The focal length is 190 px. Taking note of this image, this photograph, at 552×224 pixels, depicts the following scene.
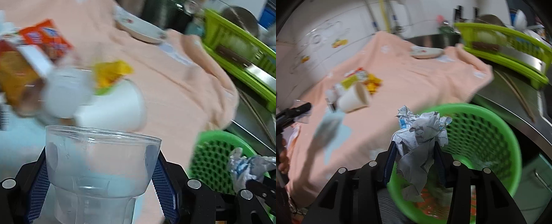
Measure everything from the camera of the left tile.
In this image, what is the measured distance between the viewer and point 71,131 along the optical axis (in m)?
0.07

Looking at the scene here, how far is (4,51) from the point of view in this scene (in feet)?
0.68

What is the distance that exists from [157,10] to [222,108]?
1.585ft

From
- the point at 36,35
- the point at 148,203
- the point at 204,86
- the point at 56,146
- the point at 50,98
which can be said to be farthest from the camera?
the point at 204,86

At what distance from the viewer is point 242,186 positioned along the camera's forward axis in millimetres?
237

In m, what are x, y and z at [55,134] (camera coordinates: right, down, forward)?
(-0.034, 0.010, 0.074)

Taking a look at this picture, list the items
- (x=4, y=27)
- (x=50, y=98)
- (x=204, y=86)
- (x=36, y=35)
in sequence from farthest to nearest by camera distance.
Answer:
1. (x=204, y=86)
2. (x=4, y=27)
3. (x=36, y=35)
4. (x=50, y=98)

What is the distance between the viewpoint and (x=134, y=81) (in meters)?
0.37

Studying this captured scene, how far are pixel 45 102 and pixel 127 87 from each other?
0.338 feet

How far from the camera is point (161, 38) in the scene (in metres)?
0.61

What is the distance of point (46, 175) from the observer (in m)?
0.09

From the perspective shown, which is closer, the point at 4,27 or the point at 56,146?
the point at 56,146

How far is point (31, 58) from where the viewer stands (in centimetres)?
19.9

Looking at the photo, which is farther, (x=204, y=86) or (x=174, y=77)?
(x=204, y=86)

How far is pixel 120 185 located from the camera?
0.08 m

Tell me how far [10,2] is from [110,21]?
0.31 meters

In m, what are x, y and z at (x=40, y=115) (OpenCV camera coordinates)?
(-0.120, 0.005, 0.216)

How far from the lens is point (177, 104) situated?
365mm

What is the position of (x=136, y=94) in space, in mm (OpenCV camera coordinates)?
(-2, -21, 232)

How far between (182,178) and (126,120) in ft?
0.49

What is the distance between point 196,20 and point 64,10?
46.9cm

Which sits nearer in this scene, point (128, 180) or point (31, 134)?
point (128, 180)

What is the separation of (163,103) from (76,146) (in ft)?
0.95
